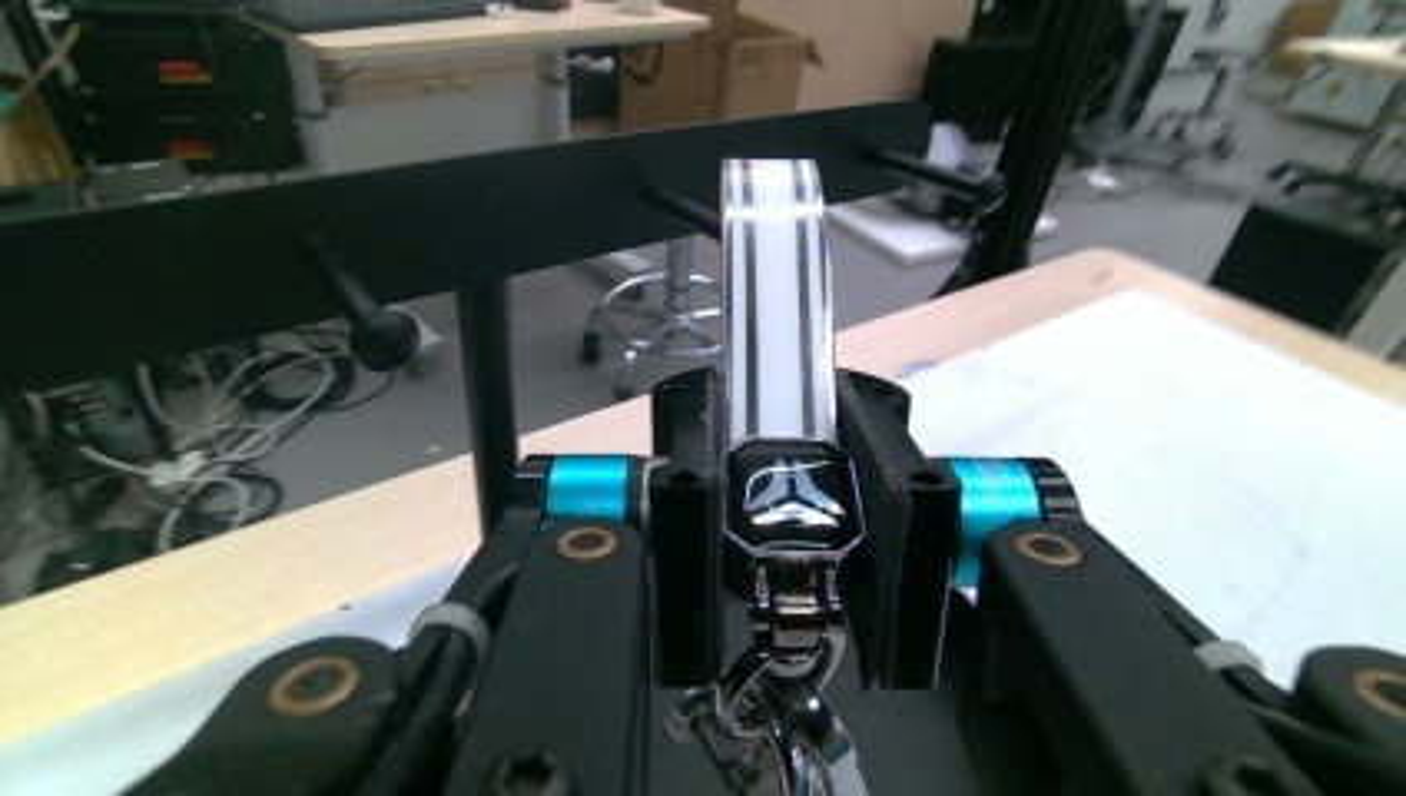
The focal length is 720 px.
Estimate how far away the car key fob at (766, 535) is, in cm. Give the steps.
Physical size ≈ 8.4 cm
Endpoints: (764, 744), (772, 160)
Size in pixels = √((772 − 764)² + (744 − 160)²) = 584 px
Depth = focal length × physical size / size in pixels = 720 × 8.4 / 584 = 10.4 cm
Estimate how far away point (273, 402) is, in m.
1.381
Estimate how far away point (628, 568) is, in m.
0.066
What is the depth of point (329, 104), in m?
1.464
